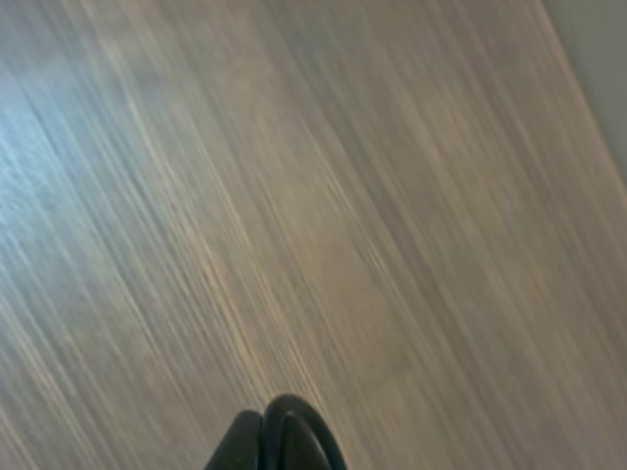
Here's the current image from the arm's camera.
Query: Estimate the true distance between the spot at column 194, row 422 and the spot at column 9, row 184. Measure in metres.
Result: 0.140 metres
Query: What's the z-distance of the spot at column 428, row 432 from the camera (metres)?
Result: 0.324 metres
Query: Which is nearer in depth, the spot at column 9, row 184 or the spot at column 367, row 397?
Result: The spot at column 9, row 184
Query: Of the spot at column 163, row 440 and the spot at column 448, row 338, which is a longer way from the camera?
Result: The spot at column 448, row 338
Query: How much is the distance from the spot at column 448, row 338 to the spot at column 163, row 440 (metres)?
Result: 0.188 metres
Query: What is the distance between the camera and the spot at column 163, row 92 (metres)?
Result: 0.284 metres
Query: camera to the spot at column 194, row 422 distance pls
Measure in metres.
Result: 0.254 metres
